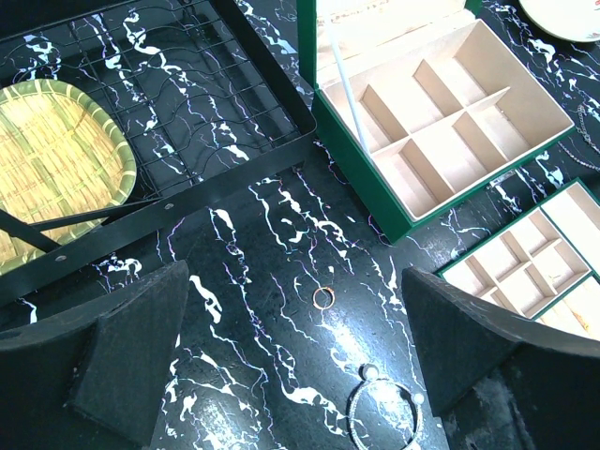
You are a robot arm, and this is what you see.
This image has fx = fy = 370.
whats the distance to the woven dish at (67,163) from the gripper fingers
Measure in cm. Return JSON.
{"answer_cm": 30.8}
